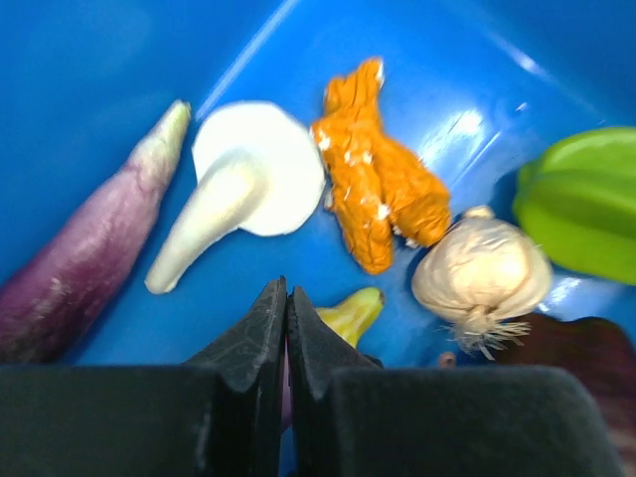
I need to know if the spot at pixel (262, 355) is closer than 0.2 m to the camera. Answer yes or no.
yes
The spot at pixel (622, 313) is how far from the camera? Tell me briefly.
0.201 m, roughly.
Tell which is farther away: the spot at pixel (215, 280) or the spot at pixel (89, 149). Tell me briefly.
the spot at pixel (215, 280)
How far into the scene is the spot at pixel (103, 187), counting from the camera? Tell me briefly.
The spot at pixel (103, 187) sits about 0.189 m away.
